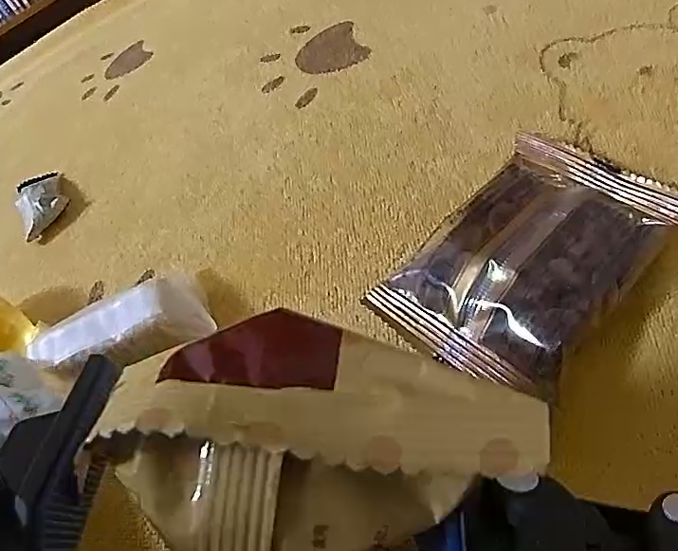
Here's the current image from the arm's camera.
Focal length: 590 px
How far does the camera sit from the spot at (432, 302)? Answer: 159 mm
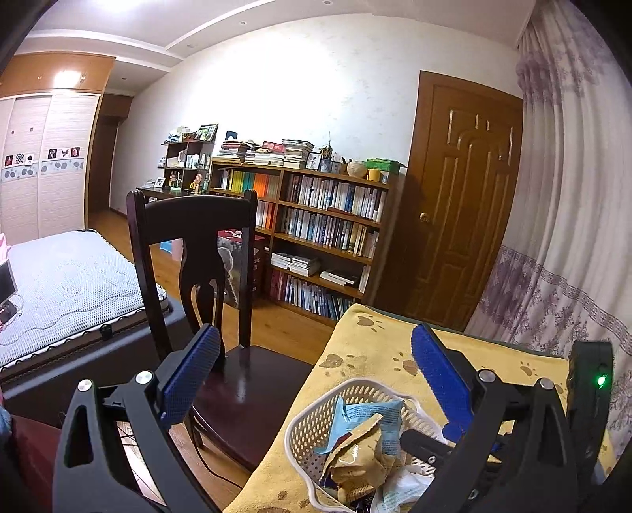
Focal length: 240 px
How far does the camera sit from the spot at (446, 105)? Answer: 1324 mm
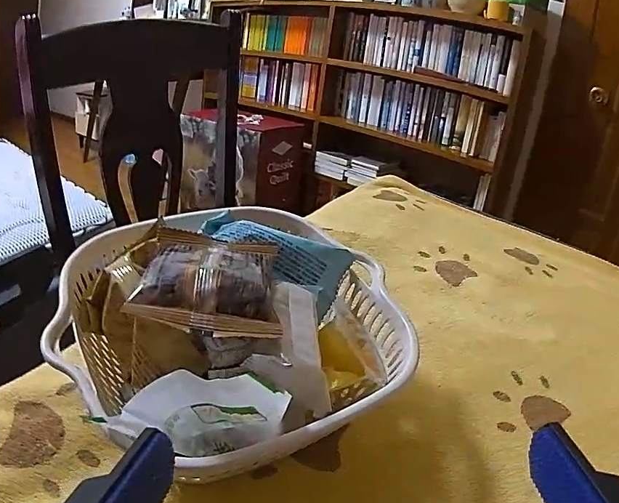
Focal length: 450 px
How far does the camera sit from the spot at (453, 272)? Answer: 397 mm
